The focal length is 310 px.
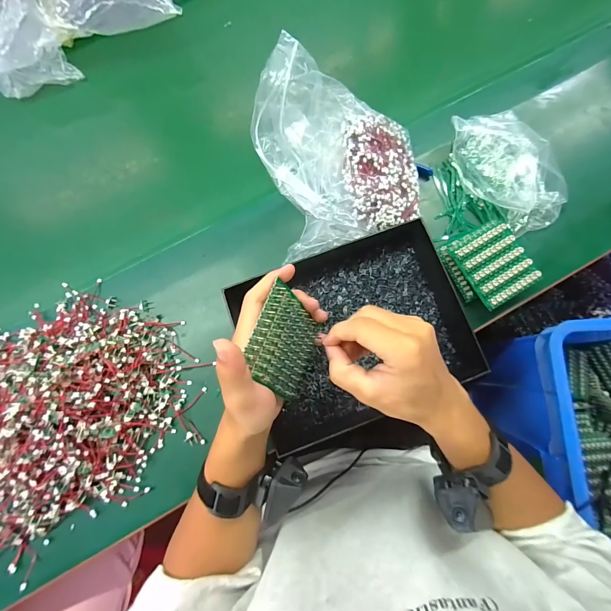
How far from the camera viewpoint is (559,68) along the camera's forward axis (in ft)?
1.441

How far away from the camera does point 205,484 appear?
0.967 ft

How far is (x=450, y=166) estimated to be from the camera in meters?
0.430

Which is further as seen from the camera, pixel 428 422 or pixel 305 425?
pixel 305 425

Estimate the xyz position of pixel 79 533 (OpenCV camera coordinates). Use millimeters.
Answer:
(-263, 268, 397)

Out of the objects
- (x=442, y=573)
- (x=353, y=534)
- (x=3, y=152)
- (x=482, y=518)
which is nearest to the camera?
(x=442, y=573)

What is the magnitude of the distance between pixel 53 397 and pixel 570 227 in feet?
2.211

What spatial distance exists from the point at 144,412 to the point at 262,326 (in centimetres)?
24.2

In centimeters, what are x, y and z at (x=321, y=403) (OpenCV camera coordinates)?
(2.1, 11.3, 36.8)

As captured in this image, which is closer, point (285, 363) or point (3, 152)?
point (285, 363)

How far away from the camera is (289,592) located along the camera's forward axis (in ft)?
0.832

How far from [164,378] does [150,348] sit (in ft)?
0.137

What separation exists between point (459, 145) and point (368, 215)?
0.182 metres

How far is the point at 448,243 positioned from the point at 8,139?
83.4 centimetres

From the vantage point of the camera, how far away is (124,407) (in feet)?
1.274

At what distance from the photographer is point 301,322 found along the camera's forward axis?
29.8 centimetres

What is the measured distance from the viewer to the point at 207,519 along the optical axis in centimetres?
31.0

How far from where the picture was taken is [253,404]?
0.238m

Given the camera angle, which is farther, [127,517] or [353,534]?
[127,517]

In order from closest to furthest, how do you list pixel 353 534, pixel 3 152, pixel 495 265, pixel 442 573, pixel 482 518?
pixel 442 573
pixel 482 518
pixel 353 534
pixel 495 265
pixel 3 152

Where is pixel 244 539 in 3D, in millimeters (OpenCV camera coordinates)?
(-60, 240, 331)

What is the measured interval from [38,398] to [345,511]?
0.349m

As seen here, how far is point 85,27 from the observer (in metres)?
0.469
